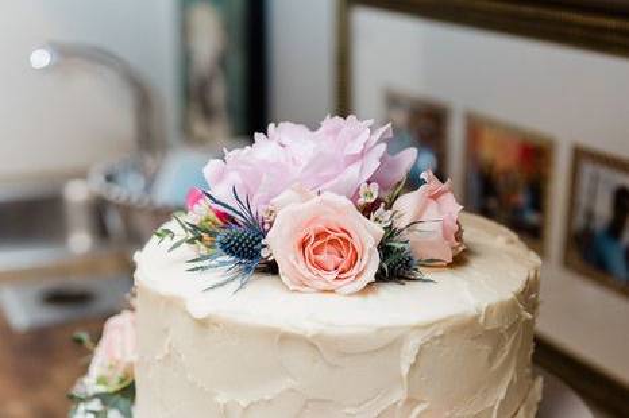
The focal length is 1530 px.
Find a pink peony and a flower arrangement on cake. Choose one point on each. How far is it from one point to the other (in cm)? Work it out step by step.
Pink peony: at (309, 162), depth ≈ 77.8 cm
Flower arrangement on cake: at (317, 211), depth ≈ 76.2 cm
Gap across the image ≈ 2.5 cm
Depth gap = 77.8 - 76.2 = 1.6 cm
Straight-line distance = sqrt(gap across the image^2 + depth gap^2) = sqrt(2.5^2 + 1.6^2) = 3.0 cm
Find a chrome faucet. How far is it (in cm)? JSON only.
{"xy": [115, 66], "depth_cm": 171.8}
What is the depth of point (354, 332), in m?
0.748
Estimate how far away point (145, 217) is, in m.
1.252
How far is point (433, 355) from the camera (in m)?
0.762
